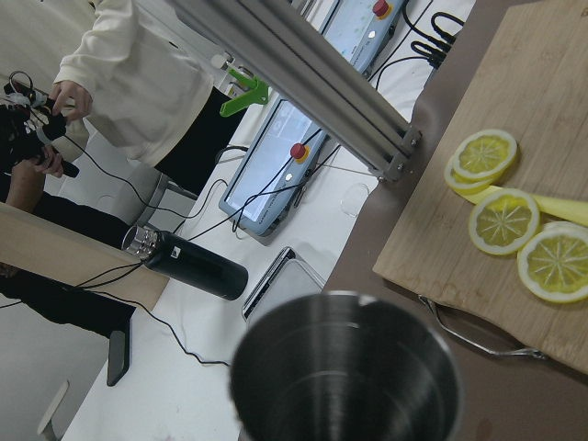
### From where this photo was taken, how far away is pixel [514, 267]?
339 mm

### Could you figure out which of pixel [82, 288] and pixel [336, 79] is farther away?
pixel [82, 288]

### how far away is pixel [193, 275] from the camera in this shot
739 mm

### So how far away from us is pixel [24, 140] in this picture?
944 mm

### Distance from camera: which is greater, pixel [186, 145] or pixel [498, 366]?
pixel [186, 145]

